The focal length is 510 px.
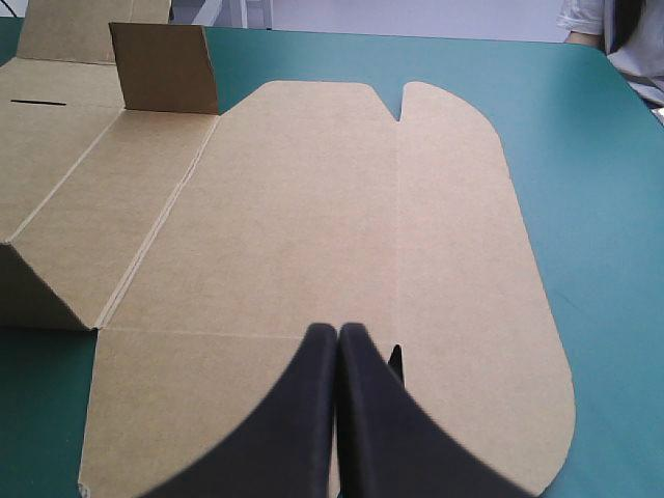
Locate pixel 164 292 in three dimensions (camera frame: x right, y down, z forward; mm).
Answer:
(-109, 44, 338)

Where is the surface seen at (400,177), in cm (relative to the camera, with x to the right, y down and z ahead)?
(6.2, -4.1, 44.9)

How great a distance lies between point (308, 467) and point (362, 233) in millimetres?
329

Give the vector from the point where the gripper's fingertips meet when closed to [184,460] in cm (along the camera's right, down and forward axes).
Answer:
(-7.3, 8.4, 13.3)

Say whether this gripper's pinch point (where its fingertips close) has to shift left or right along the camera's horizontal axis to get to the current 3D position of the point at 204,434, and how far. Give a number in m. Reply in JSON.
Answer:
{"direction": "left", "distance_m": 0.066}

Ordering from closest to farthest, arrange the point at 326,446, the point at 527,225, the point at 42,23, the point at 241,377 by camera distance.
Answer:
the point at 326,446 → the point at 241,377 → the point at 527,225 → the point at 42,23

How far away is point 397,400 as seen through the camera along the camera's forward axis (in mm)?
85

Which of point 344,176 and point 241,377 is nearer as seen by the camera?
point 241,377

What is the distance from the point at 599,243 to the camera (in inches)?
15.38

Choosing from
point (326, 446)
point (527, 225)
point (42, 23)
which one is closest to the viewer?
point (326, 446)

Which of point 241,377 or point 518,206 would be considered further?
point 518,206

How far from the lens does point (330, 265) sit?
364 mm

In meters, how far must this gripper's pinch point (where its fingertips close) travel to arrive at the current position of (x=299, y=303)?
0.214

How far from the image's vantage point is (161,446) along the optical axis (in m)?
0.260

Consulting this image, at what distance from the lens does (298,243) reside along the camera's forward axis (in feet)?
1.257

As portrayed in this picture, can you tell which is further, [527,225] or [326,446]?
[527,225]

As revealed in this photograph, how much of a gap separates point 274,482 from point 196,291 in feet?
0.953

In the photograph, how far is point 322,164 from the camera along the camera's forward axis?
0.462 m

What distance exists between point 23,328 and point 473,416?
0.268 m

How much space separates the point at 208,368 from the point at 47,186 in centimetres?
23.1

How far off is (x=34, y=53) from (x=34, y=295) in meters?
0.446

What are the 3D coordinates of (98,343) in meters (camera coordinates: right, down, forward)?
(-0.137, 0.071, 0.306)

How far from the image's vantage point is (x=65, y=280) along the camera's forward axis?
0.340 m

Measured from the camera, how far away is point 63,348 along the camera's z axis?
305mm

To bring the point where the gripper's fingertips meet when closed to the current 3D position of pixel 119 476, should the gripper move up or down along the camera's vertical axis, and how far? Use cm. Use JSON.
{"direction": "down", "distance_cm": 8.9}

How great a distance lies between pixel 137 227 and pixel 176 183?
6.3cm

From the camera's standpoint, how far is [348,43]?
679mm
